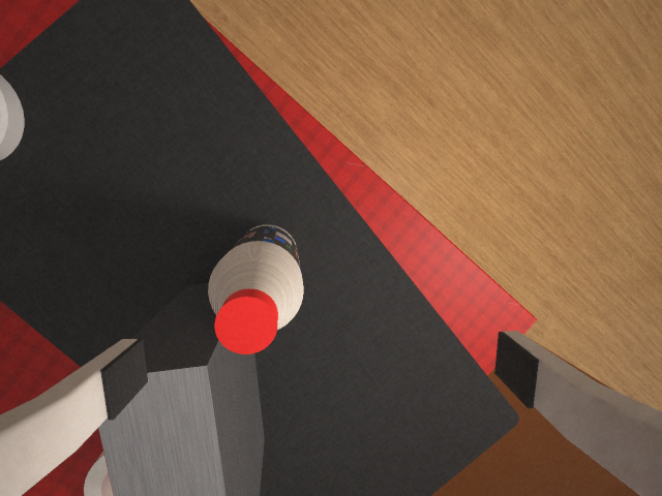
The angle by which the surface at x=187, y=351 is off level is 90 degrees.
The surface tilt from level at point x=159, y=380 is 0 degrees.
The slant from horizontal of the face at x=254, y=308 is 0 degrees.
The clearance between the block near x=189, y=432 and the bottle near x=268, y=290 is 0.4 centimetres.
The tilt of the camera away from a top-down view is 13 degrees.
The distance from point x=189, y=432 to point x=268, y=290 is 8.9 centimetres.
